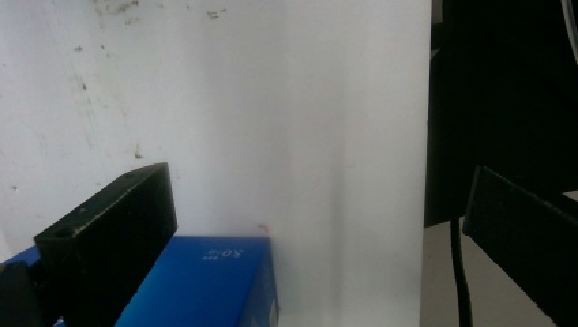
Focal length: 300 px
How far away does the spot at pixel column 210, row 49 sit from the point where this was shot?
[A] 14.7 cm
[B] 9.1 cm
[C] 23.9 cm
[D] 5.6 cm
C
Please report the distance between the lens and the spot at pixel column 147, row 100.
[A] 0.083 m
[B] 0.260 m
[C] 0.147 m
B
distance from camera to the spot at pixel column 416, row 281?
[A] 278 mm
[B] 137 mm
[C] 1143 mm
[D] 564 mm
A
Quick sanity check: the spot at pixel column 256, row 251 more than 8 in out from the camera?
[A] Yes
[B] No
A
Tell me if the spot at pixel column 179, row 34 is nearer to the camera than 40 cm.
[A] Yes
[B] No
A
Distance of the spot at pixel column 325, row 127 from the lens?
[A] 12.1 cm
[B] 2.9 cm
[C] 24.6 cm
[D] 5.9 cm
C
